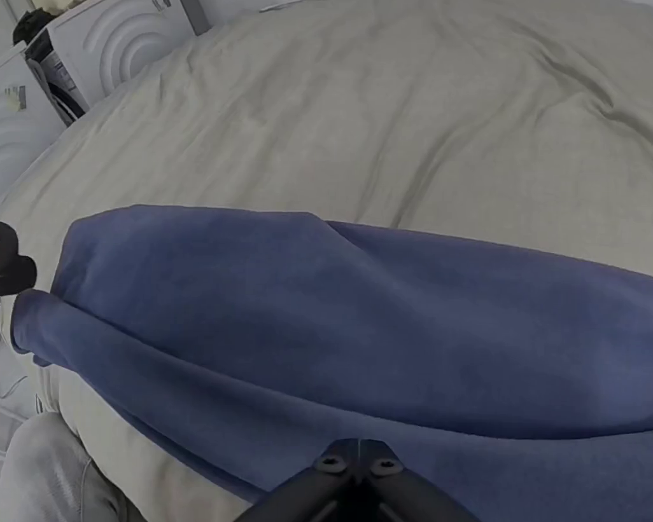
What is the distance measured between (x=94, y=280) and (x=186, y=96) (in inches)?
16.28

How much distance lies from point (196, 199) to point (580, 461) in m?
0.33

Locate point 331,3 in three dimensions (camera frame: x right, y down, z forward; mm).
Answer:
(-1, -700, 827)

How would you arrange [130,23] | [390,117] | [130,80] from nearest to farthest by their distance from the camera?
[390,117] → [130,80] → [130,23]

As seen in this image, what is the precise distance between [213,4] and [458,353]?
5.512ft

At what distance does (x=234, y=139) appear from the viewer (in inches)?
14.22

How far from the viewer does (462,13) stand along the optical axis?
49.6 centimetres

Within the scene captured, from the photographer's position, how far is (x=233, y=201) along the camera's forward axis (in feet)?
0.96

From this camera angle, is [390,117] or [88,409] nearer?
[88,409]

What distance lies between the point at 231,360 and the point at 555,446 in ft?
0.50

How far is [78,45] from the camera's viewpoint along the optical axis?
876 mm

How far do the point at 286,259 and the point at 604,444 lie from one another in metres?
0.17

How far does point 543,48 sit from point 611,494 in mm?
454

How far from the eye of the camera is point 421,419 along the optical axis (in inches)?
5.23

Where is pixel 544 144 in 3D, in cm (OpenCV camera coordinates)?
(16.3, -9.2, 23.3)

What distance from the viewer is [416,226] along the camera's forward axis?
218 mm

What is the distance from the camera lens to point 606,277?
0.13 meters

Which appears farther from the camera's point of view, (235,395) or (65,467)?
(65,467)

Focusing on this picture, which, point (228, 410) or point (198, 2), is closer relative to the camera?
point (228, 410)

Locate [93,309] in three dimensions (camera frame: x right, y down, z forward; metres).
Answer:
(-0.179, 0.034, 0.240)

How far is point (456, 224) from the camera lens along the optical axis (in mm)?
211

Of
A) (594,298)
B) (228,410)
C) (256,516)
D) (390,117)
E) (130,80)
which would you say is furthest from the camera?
(130,80)

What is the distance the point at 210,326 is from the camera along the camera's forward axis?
0.625 feet
